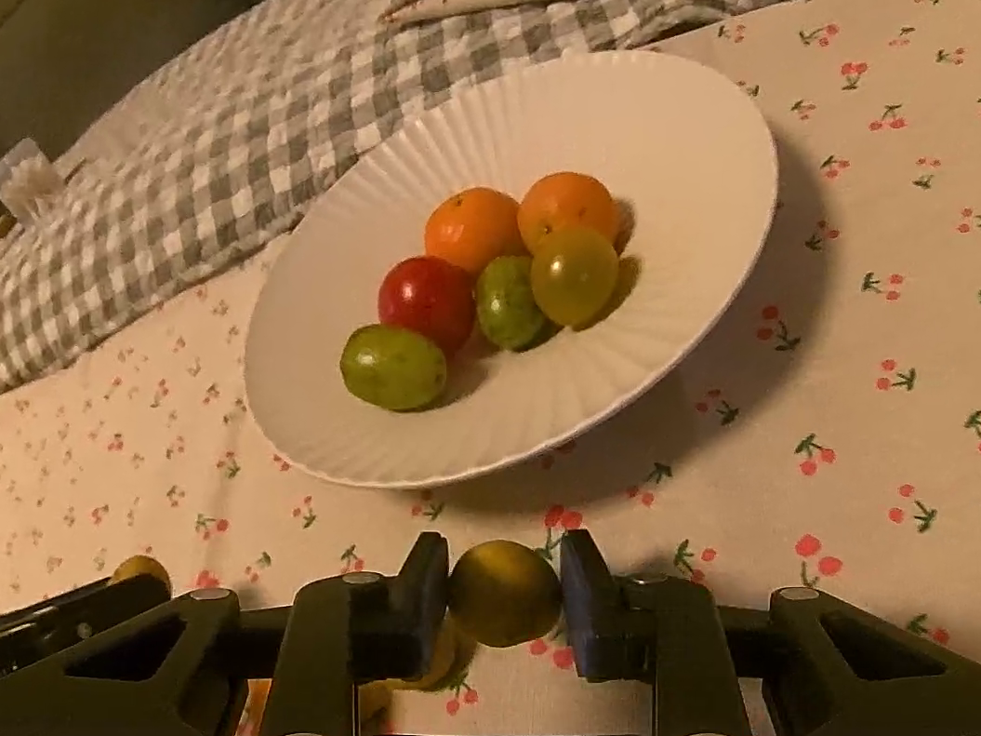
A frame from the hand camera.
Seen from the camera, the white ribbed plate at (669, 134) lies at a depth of 24.9 centimetres.
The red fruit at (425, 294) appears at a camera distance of 24.0 centimetres.
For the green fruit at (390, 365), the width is 3.6 centimetres.
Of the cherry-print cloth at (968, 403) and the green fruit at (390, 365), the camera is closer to the cherry-print cloth.
